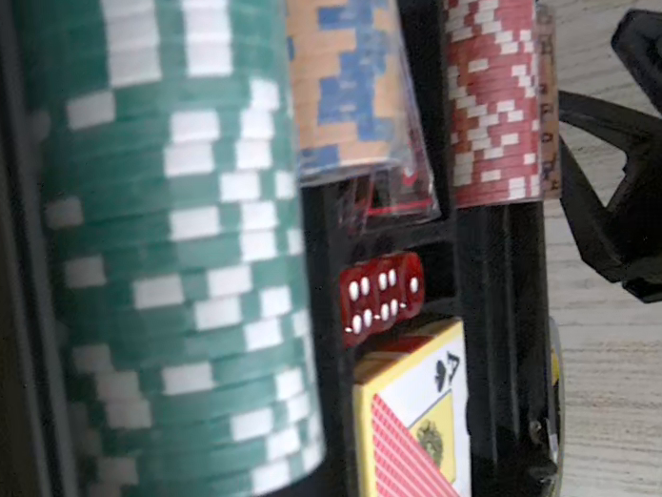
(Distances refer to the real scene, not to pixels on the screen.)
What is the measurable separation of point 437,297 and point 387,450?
7.0cm

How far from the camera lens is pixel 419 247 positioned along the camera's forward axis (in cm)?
21.3

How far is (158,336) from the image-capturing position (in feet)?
0.228

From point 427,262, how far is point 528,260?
81 mm

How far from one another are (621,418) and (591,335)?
62 millimetres

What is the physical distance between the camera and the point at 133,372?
0.225 feet

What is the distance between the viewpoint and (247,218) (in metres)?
0.077

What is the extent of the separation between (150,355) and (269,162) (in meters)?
0.026

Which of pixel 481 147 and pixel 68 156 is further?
pixel 481 147

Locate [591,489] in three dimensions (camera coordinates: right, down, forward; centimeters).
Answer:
(19.3, 17.9, 54.9)

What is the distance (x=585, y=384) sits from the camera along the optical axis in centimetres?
53.5

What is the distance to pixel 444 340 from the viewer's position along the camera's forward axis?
19.4 cm

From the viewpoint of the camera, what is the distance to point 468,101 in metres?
0.229

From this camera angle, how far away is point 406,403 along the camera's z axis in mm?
168

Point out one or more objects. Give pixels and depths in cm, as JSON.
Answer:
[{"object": "card deck", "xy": [417, 476], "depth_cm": 17.2}, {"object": "green chips", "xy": [174, 197], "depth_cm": 7.1}]

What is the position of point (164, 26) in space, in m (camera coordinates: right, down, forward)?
(-0.019, -0.023, 0.073)
